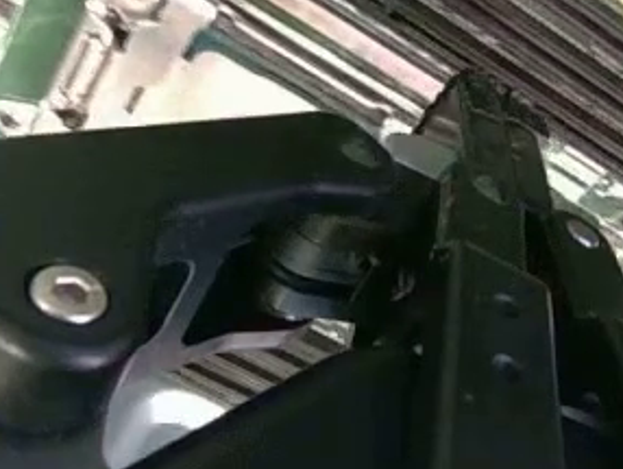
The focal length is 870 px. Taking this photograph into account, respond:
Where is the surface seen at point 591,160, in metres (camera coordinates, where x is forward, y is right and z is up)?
(0.177, 0.059, 0.016)

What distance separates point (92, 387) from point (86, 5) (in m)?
0.12

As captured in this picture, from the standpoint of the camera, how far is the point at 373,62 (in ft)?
0.56

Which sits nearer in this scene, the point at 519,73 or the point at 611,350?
the point at 611,350

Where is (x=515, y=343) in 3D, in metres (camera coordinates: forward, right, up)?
(0.085, 0.020, -0.011)

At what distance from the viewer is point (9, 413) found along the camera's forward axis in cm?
7.3

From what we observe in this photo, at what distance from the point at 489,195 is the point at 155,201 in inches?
1.92

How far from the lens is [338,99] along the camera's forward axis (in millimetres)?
173

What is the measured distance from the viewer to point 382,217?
0.11 m

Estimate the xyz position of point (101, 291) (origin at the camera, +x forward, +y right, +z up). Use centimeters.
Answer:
(7.6, -1.7, -0.5)

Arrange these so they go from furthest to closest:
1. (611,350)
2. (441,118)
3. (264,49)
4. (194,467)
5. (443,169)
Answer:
(264,49)
(441,118)
(443,169)
(611,350)
(194,467)

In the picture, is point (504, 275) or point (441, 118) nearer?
point (504, 275)

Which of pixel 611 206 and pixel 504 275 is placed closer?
pixel 504 275

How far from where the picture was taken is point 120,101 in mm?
183

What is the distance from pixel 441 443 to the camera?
0.230 ft

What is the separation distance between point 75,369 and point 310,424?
0.065 ft

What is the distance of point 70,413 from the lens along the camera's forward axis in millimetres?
74

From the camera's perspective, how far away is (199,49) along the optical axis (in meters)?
0.17

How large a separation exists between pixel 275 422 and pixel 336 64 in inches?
4.23

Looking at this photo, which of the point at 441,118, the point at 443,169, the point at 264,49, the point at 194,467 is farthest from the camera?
the point at 264,49

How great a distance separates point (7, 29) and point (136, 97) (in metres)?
0.03

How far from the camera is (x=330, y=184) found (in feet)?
0.34

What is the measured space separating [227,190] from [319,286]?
0.85 inches
